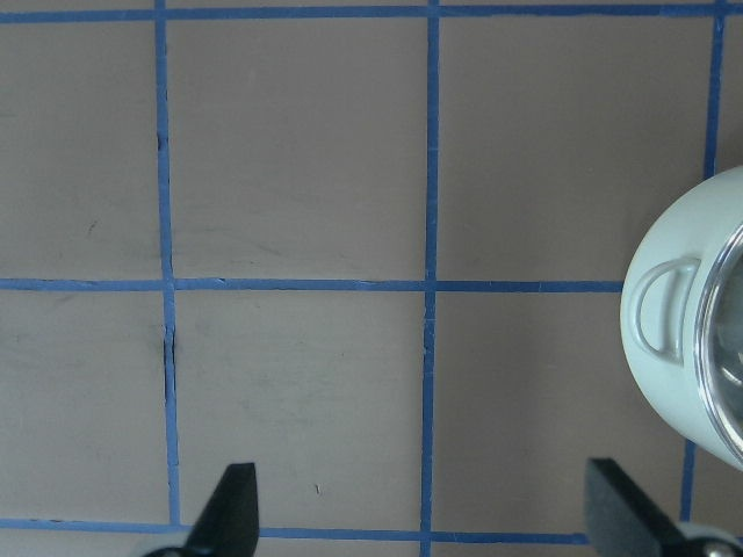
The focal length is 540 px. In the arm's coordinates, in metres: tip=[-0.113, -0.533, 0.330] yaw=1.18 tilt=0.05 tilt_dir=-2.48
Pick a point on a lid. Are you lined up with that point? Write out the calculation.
Lid: at (723, 397)
Spot straight below the gripper: (405, 314)
Error right in the image ≈ 0.207 m
Error up in the image ≈ -0.036 m
Image right, in the arm's axes = (cos(yaw), sin(yaw)) = (cos(1.18), sin(1.18)) = (0.381, 0.925)
Image up, in the arm's axes = (-sin(yaw), cos(yaw)) = (-0.925, 0.381)
Move = error right × image right + error up × image up = 0.207 × (0.381, 0.925) + (-0.036) × (-0.925, 0.381) = (0.112, 0.178) m
New position = tip + move = (-0.113, -0.533) + (0.112, 0.178) = (-0.001, -0.355) m
Length of the move = √(0.112² + 0.178²) = 0.210 m
Lined up (within 0.02 m)? 0.210 ≥ 0.02, so no
